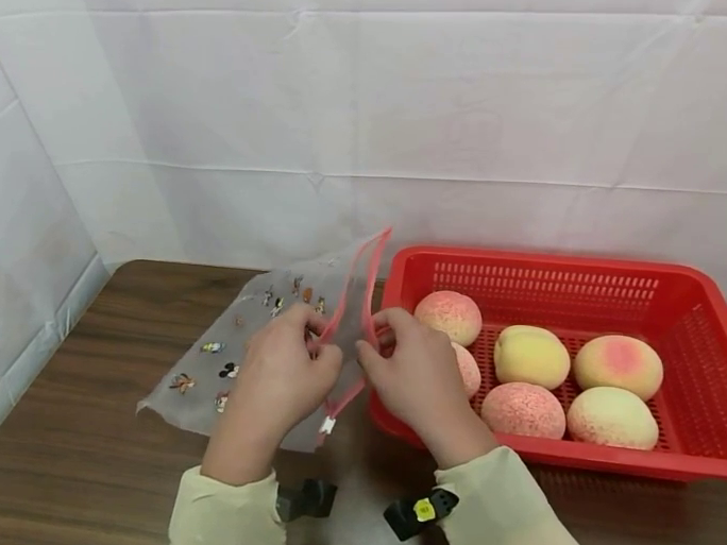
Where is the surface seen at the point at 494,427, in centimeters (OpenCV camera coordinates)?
(12.5, 16.5, 51.6)

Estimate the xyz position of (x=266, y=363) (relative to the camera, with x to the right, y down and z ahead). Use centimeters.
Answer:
(-7.2, 7.5, 38.8)

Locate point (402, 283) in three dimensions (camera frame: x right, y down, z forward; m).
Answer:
(0.044, 0.014, 0.604)

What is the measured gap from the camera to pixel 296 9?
1.613 feet

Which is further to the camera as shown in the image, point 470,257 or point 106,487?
point 470,257

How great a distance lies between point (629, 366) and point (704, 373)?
7.9cm

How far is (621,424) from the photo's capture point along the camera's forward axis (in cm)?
50.2

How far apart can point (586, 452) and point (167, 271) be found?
585 mm

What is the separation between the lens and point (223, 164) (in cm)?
62.4

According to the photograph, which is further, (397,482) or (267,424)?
(397,482)

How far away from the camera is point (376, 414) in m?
0.467

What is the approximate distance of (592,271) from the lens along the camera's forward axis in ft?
2.031

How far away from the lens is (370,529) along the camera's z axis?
1.634ft

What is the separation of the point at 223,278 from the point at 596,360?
48.4 centimetres

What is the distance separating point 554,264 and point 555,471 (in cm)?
24.6

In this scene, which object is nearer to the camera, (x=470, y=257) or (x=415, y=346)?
(x=415, y=346)

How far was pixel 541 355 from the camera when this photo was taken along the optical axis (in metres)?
0.560

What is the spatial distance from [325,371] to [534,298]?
0.338 meters

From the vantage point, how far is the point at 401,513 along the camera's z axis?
1.356 ft

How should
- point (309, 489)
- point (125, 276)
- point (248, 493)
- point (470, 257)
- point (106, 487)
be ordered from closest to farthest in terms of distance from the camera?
1. point (248, 493)
2. point (309, 489)
3. point (106, 487)
4. point (470, 257)
5. point (125, 276)

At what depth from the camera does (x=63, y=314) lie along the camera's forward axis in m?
0.667

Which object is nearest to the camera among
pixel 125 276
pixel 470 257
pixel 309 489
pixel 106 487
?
pixel 309 489

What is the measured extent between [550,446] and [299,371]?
0.234 m
